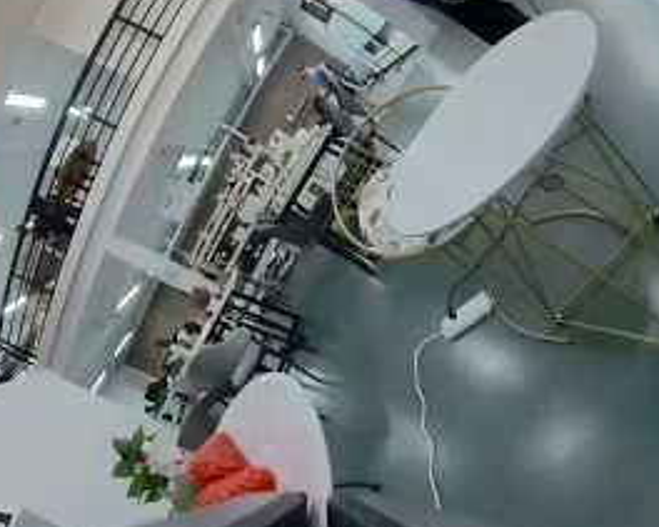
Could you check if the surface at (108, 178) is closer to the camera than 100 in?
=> no
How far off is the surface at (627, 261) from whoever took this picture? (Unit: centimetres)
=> roughly 89.6 cm
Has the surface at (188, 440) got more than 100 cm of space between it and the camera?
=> yes
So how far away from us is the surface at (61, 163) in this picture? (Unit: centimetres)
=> roughly 444.1 cm
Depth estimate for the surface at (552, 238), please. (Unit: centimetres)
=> roughly 120.4 cm
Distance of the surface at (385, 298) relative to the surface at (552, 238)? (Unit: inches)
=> roughly 42.1 in
